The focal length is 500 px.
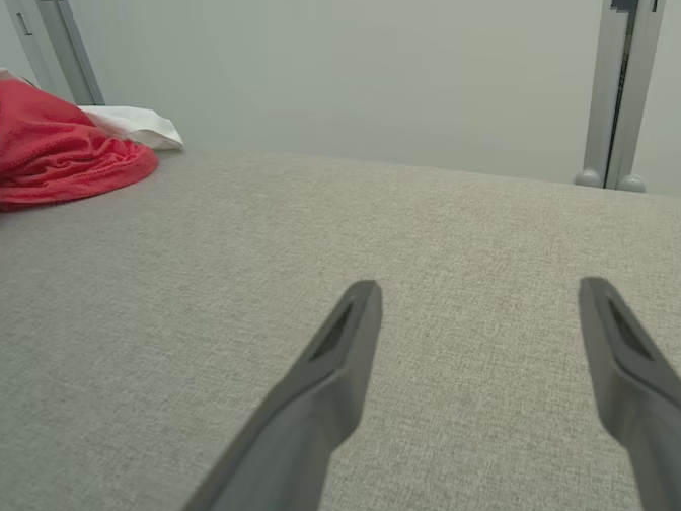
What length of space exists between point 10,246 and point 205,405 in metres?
0.250

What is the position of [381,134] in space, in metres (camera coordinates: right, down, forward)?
(0.071, -0.207, 0.867)

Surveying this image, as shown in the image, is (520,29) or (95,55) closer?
(520,29)

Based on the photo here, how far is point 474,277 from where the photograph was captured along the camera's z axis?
0.968ft

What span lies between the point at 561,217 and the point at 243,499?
33.9 cm

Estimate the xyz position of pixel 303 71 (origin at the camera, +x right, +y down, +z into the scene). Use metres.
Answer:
(-0.059, -0.311, 0.882)

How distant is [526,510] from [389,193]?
285 mm

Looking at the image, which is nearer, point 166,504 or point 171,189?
point 166,504

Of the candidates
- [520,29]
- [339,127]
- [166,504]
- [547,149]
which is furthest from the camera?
[339,127]

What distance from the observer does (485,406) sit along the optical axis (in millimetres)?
216

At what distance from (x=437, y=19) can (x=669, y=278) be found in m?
0.580

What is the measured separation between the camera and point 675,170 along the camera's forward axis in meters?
0.645

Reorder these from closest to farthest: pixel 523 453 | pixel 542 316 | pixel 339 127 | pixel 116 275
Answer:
pixel 523 453, pixel 542 316, pixel 116 275, pixel 339 127

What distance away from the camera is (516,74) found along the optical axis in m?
0.698

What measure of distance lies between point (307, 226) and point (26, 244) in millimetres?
203

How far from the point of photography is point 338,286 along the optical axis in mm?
307

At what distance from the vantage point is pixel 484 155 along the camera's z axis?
0.790 metres

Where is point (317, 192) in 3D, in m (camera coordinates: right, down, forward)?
(-0.017, -0.053, 0.436)

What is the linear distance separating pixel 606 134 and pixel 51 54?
3.255 ft

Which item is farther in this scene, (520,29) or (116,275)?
(520,29)

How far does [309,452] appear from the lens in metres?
0.076

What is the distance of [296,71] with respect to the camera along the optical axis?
0.889m

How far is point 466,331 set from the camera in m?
0.256
